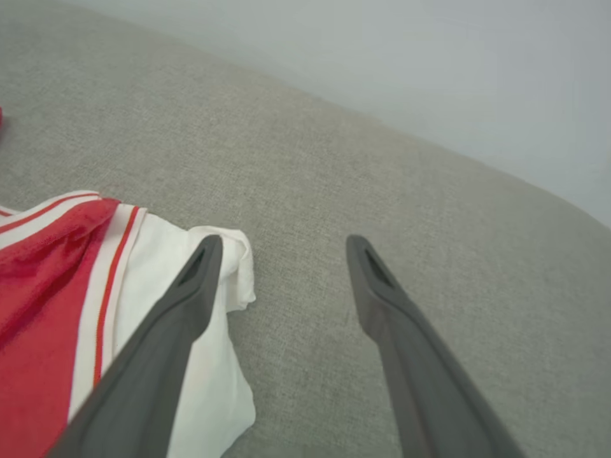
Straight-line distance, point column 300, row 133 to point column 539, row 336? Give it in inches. 9.8 in
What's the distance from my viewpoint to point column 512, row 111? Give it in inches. 18.0 in
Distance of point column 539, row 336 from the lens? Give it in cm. 23.7 cm
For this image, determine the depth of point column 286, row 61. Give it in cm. 48.4 cm
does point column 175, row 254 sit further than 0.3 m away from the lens no
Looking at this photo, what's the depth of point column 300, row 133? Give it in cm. 29.0 cm
